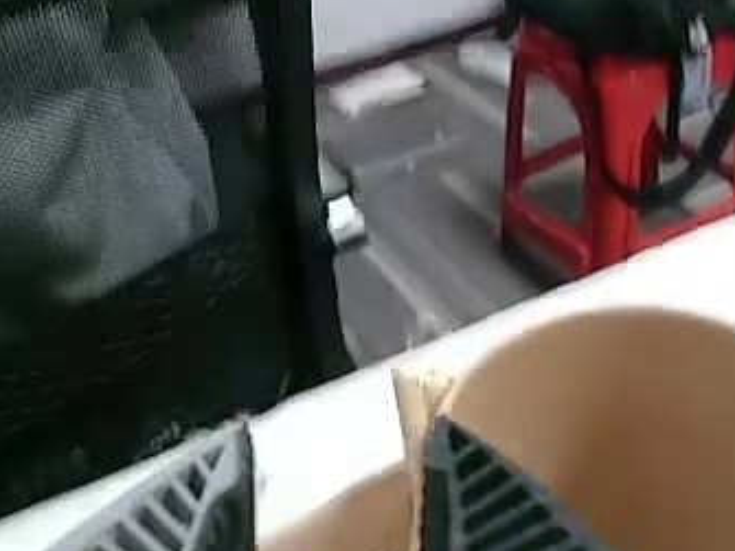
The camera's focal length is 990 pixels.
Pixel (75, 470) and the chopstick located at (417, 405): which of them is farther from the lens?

pixel (75, 470)

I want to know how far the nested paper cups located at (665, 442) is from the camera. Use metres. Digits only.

0.220

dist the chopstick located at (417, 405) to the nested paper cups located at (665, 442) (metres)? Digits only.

0.061

